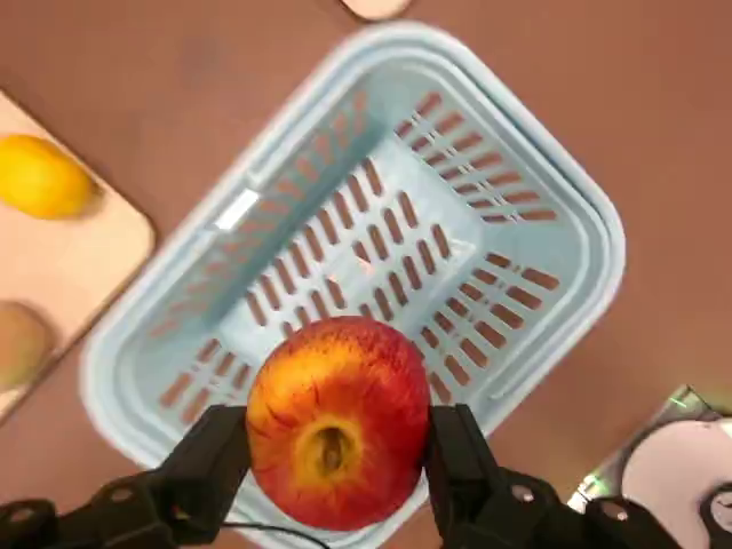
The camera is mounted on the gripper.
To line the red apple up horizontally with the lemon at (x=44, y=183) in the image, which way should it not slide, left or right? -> right
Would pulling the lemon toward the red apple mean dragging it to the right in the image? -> yes
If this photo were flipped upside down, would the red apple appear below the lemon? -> no
